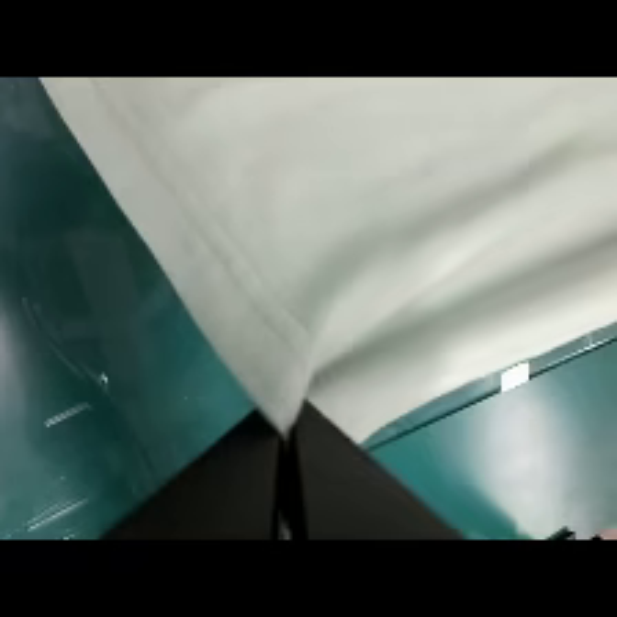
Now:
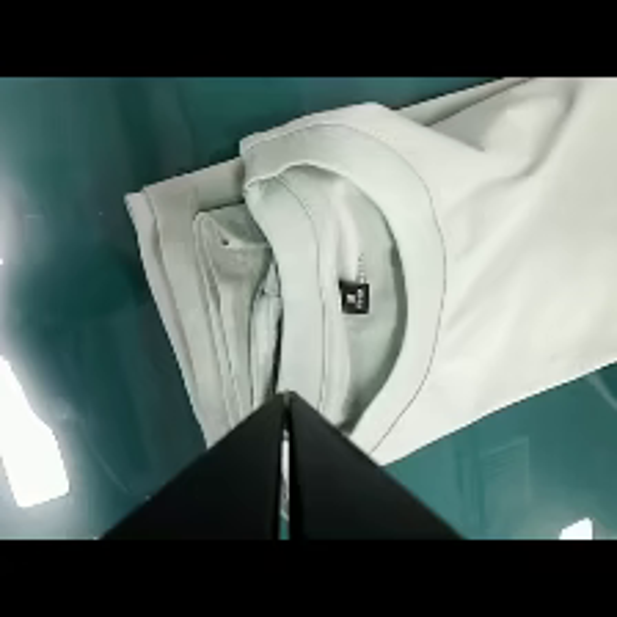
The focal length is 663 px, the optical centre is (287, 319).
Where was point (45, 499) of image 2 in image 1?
out of view
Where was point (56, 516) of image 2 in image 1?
out of view
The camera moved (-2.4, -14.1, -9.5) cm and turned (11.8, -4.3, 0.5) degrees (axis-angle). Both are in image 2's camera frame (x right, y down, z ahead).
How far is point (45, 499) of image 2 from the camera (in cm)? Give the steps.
In image 1: out of view, so can't triangulate
Depth by eye ≈ 33.9 cm
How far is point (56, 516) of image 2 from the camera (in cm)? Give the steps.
In image 1: out of view, so can't triangulate
Depth by eye ≈ 34.1 cm
